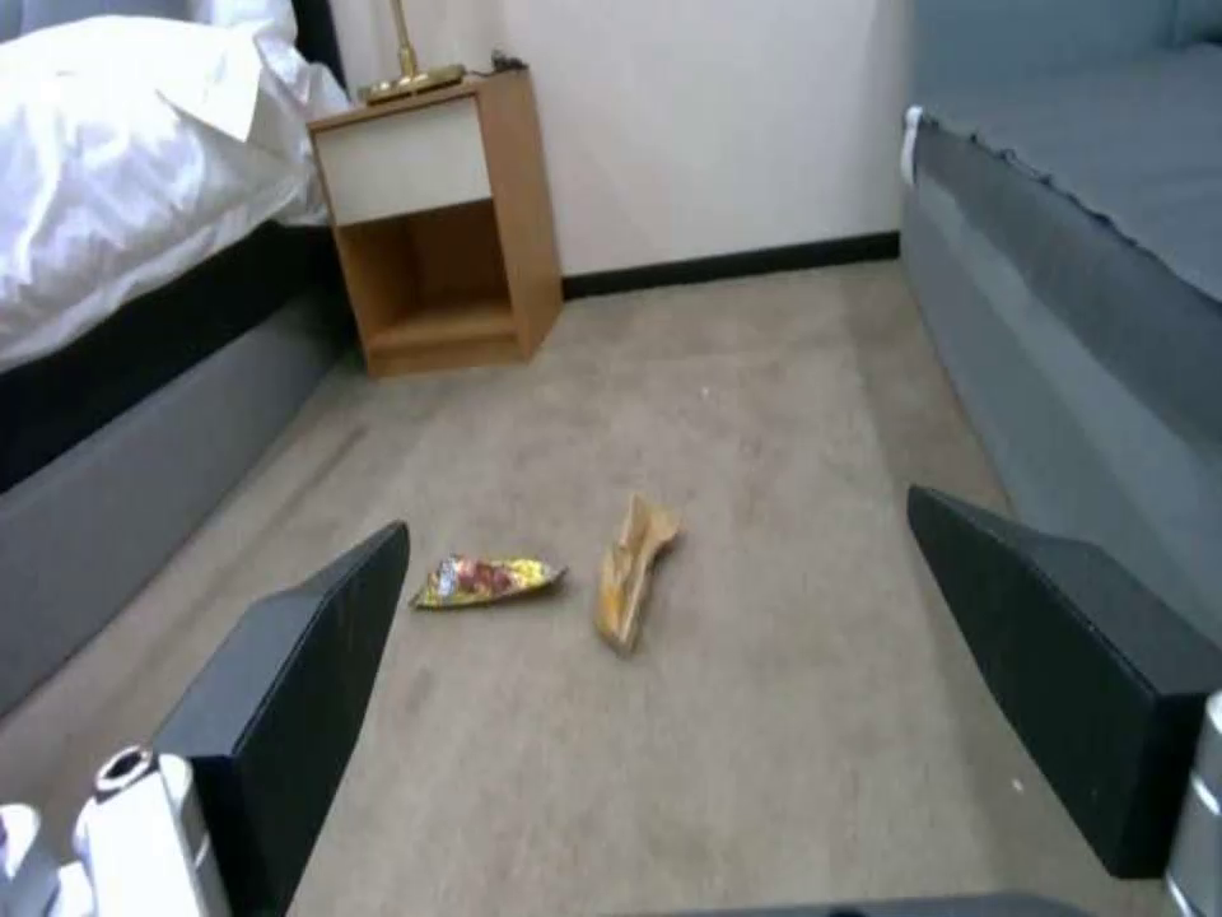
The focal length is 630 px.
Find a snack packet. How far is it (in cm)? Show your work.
Position in the image: (465, 581)
Endpoints: (425, 582), (555, 582)
Size in the image = 555 - 425 = 130 px
Real size ≈ 17.6 cm
Distance = focal length * real size / size in the image = 630 * 17.6 / 130 = 85.3 cm
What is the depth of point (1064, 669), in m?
0.087
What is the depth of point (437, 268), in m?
1.658
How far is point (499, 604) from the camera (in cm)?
79.2
